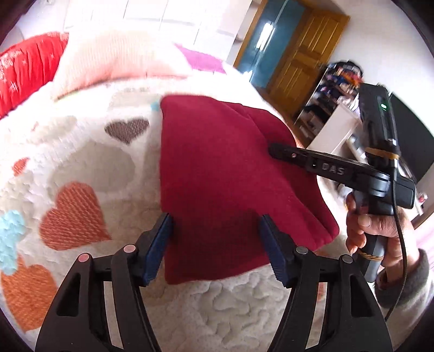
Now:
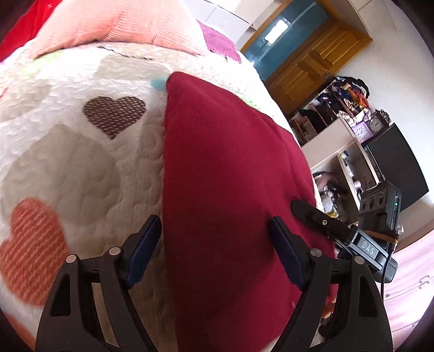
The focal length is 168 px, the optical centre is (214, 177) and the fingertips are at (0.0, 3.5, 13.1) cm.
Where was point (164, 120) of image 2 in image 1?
[162, 132]
